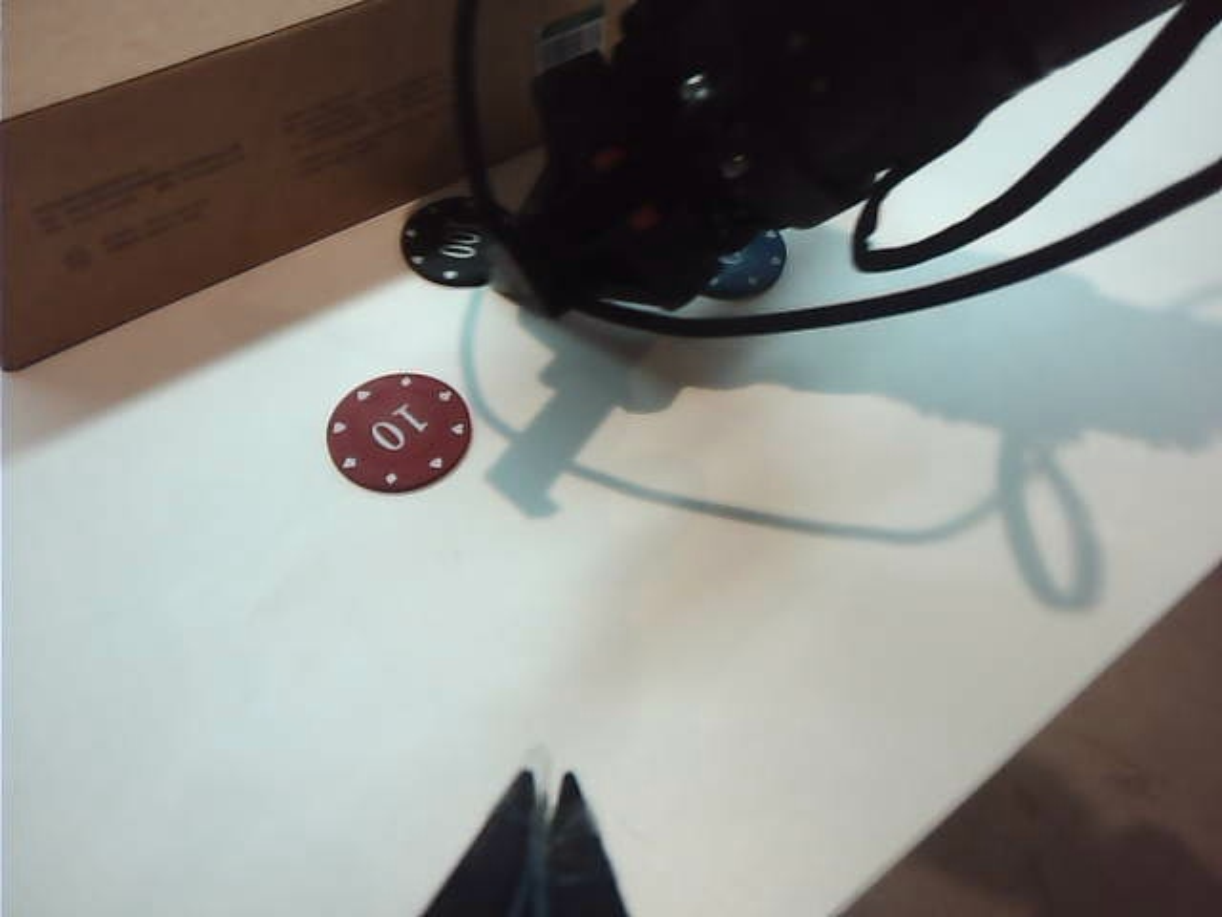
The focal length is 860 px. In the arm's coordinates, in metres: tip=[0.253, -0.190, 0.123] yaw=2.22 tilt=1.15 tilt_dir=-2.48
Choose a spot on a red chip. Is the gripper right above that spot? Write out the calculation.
Red chip: at (396, 430)
Going straight down, the gripper lands: below the image
Error right in the image ≈ -0.058 m
Error up in the image ≈ 0.122 m
Image right, in the arm's axes = (cos(yaw), sin(yaw)) = (cos(2.22), sin(2.22)) = (-0.605, 0.797)
Image up, in the arm's axes = (-sin(yaw), cos(yaw)) = (-0.797, -0.605)
Move = error right * image right + error up * image up = -0.058 * (-0.605, 0.797) + 0.122 * (-0.797, -0.605) = (-0.062, -0.120) m
Goal = tip + move = (0.253, -0.190) + (-0.062, -0.120) = (0.191, -0.310) m
Length of the move = sqrt((-0.062)^2 + (-0.120)^2) = 0.135 m
Lined up (within 0.02 m)? 0.135 >= 0.02, so no
